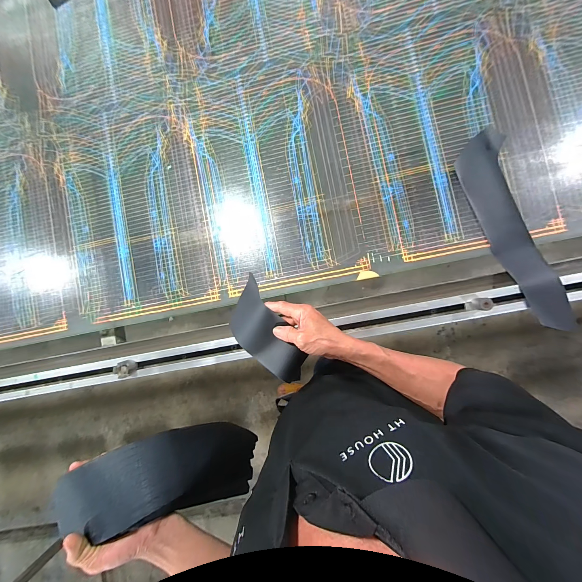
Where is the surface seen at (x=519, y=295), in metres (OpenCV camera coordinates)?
(0.437, 0.008, 0.491)

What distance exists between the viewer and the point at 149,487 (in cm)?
35.5

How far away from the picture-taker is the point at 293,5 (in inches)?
22.70

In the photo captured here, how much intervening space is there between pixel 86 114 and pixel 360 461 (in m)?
0.88

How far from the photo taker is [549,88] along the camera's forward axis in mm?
524

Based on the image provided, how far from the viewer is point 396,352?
0.37 metres

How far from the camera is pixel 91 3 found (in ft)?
2.00

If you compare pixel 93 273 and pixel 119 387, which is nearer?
pixel 93 273

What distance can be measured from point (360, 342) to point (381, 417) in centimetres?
13.0

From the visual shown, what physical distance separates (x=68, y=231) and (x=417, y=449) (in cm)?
79.7

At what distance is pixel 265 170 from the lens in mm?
577

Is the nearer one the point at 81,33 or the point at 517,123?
the point at 517,123

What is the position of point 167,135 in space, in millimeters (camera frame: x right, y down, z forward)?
(-286, -360, 595)

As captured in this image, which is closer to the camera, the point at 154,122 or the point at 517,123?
the point at 517,123

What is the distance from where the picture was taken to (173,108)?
0.59 meters

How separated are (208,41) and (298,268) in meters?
0.57

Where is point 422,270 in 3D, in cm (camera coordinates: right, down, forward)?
(61.5, -9.5, 119.6)

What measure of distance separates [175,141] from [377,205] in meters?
0.48

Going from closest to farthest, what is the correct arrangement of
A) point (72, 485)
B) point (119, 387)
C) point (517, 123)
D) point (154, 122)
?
point (72, 485)
point (517, 123)
point (154, 122)
point (119, 387)

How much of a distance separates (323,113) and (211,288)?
18.18 inches

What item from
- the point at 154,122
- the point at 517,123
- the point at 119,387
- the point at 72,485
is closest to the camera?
the point at 72,485

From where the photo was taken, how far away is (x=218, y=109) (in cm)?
58.8

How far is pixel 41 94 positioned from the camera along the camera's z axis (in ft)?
2.00
